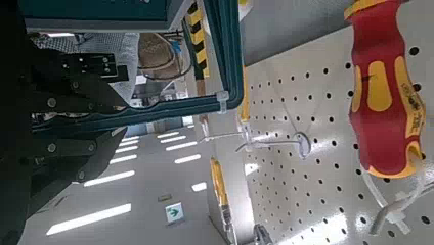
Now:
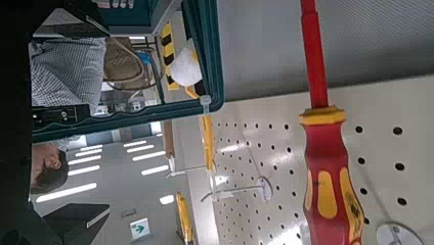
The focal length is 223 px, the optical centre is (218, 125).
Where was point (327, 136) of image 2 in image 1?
[377, 20]
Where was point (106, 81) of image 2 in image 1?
[141, 69]
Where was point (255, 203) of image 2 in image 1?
[291, 163]
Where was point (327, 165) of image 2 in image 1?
[379, 55]
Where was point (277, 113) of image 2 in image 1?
[316, 59]
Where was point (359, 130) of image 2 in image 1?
[415, 52]
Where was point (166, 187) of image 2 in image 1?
[198, 174]
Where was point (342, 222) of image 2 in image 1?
[398, 114]
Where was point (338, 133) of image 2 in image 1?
[391, 14]
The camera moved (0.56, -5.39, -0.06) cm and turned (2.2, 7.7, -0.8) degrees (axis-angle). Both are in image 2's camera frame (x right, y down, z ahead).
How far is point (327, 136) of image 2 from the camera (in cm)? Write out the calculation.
Match in image 1: (377, 20)
Lens distortion: small
Without the rotation = (377, 20) rotated by (-2.2, -7.7, 0.8) degrees = (335, 40)
Disparity in y = 40 - 136 = -96 px
Pixels from centre = 40 - 125 = -85 px
Depth = (focal length × move down - pixels from centre × move ahead) / disparity = (223 × (-5.39) - (-85) × (-0.06)) / (-96) = (-1201.97 - 5.1) / (-96) = -1207.07 / (-96) = 12.6 cm
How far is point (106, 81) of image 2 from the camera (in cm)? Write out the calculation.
Match in image 1: (141, 69)
Lens distortion: small
Without the rotation = (141, 69) rotated by (-2.2, -7.7, 0.8) degrees = (107, 74)
Disparity in y = 74 - 81 = -7 px, too small to triangulate
Depth by eye ≈ 164.3 cm
